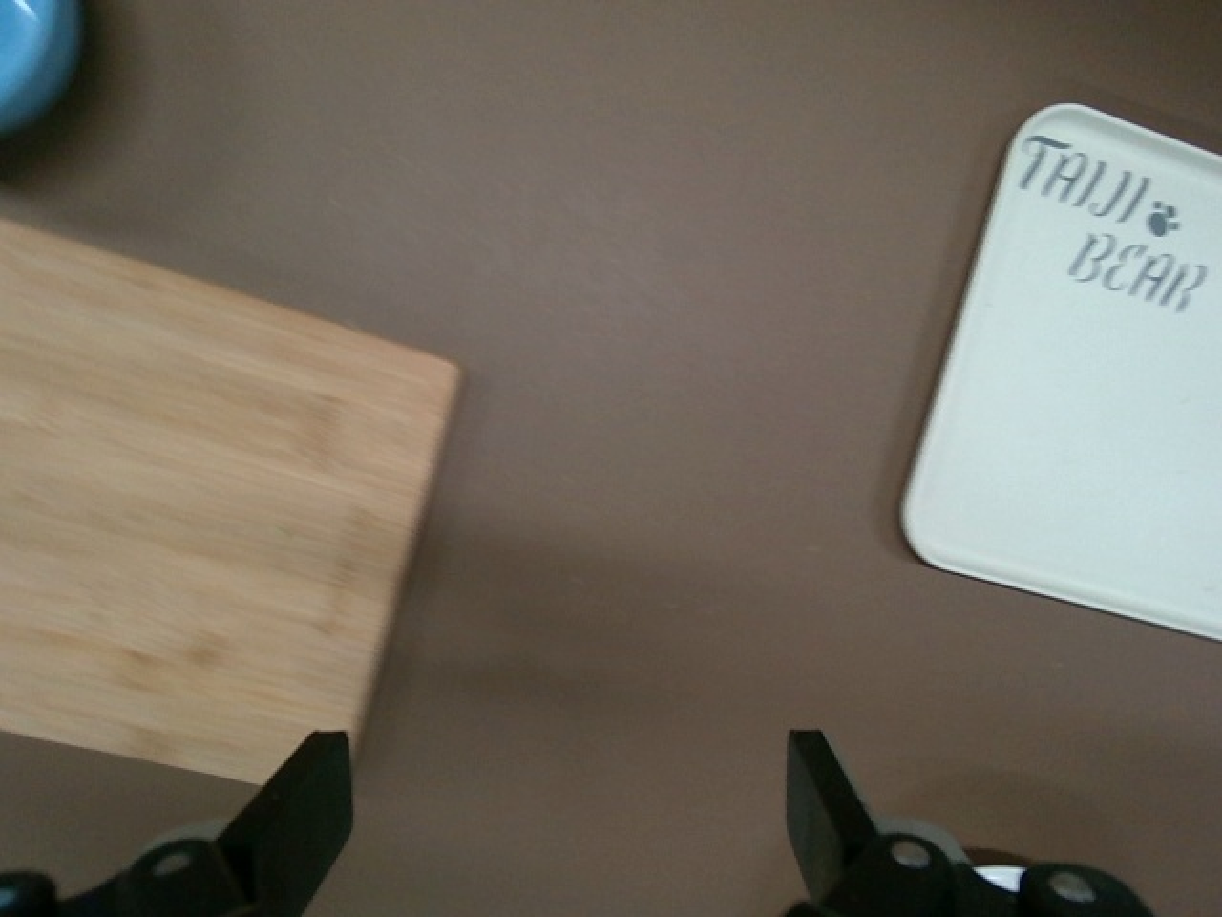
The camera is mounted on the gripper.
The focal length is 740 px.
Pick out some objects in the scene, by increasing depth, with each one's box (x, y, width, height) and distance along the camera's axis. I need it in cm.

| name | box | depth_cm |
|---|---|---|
| wooden cutting board | [0, 222, 458, 559] | 36.2 |
| white rectangular tray | [903, 105, 319, 533] | 43.2 |

